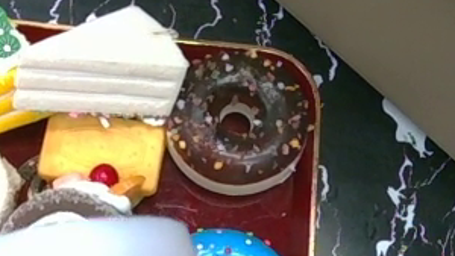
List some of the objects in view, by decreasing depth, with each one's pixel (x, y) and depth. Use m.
- chocolate donut: [240, 124], 0.312 m
- yellow square pastry: [70, 144], 0.305 m
- white cake slice: [125, 62], 0.283 m

